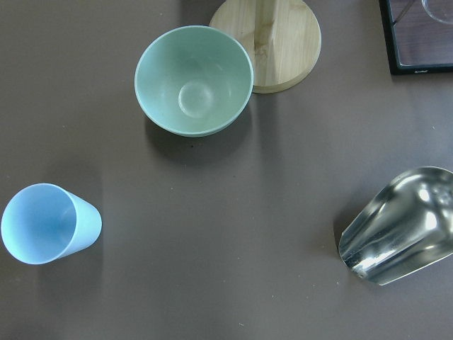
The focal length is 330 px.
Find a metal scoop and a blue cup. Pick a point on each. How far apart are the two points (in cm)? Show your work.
Metal scoop: pixel (400, 226), depth ≈ 36.2 cm
Blue cup: pixel (47, 223), depth ≈ 37.7 cm
Offset in the image plane ≈ 39.9 cm
Depth offset = 37.7 - 36.2 = 1.5 cm
Total distance = √(offset in the image plane² + depth offset²) = √(39.9² + 1.5²) = 39.9 cm
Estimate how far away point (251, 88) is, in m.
0.36
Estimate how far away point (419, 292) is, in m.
0.37
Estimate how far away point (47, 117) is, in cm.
42.7
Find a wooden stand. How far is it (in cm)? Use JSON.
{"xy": [282, 36], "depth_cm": 42.8}
